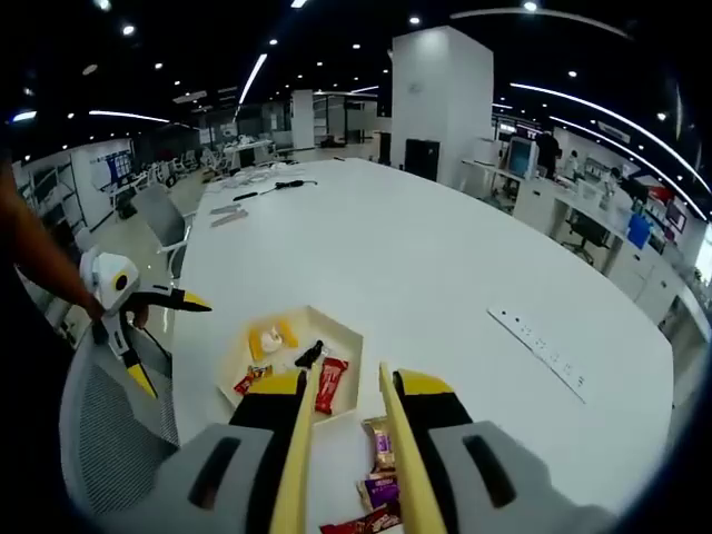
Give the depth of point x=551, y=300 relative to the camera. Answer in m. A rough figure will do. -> 0.41 m
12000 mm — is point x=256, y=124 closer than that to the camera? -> yes
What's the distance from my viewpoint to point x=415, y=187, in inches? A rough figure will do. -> 42 in
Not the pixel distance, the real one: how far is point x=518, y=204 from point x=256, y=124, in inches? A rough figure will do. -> 249 in
